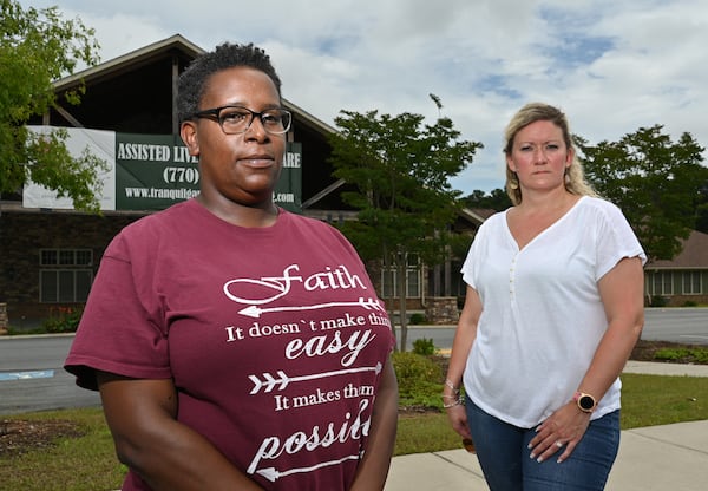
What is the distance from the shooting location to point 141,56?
20.8m

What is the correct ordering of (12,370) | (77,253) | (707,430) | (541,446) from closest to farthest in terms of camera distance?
(541,446) < (707,430) < (12,370) < (77,253)

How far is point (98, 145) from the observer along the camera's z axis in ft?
63.3

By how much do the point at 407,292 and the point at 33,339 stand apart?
14351 millimetres

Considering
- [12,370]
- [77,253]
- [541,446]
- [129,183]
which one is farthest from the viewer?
[77,253]

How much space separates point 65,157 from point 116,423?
242 inches

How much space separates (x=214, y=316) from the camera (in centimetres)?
141

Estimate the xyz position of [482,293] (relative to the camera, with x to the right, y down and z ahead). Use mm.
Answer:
(483, 180, 2564)

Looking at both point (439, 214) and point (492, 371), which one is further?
point (439, 214)

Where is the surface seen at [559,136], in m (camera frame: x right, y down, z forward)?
(0.77, -0.41, 2.53)

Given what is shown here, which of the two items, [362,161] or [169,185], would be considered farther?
[169,185]

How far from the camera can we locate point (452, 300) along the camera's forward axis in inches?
1033

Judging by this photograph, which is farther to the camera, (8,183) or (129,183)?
(129,183)

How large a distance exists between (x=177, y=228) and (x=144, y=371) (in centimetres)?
34

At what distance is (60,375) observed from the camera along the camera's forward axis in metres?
11.7

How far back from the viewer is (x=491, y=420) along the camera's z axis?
2.44 m

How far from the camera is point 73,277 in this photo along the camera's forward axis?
23.3 m

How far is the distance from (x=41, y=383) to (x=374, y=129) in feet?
23.2

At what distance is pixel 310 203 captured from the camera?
2273 centimetres

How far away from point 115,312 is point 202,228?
292 mm

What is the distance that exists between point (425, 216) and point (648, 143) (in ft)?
23.3

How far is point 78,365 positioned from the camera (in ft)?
4.50

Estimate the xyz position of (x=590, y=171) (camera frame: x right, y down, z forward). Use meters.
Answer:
(5.70, -1.78, 16.39)
